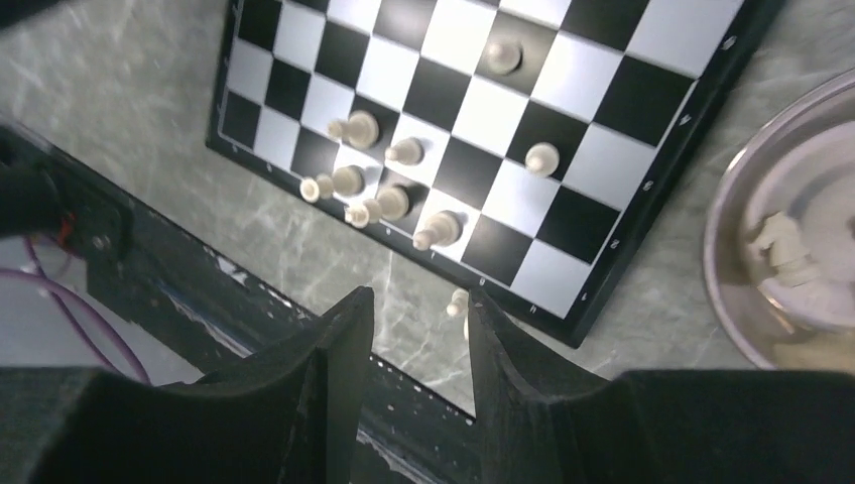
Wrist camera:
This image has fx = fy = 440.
- the black-and-white checkered board at column 601, row 96 side relative to gripper (left/right): right
- the white pawn at column 357, row 130 L/R: left
- the small cream pawn at column 441, row 231 offset from gripper (L/R) (inches; count right as positive): 0.3
- axial distance tip to the small cream pawn at column 441, row 231 (inches): 2.9
